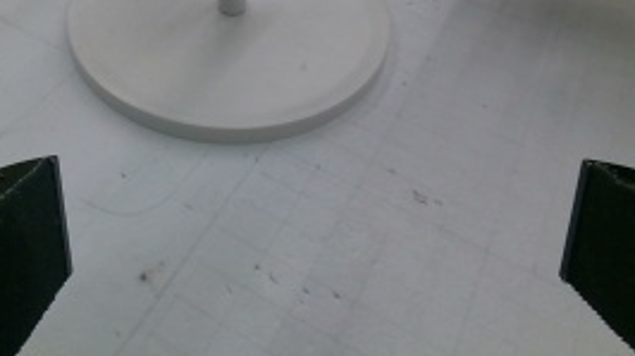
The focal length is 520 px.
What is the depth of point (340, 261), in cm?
24.8
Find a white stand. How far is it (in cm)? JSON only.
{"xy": [218, 77], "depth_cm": 30.0}
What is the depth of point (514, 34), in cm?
36.3
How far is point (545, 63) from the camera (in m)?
0.35
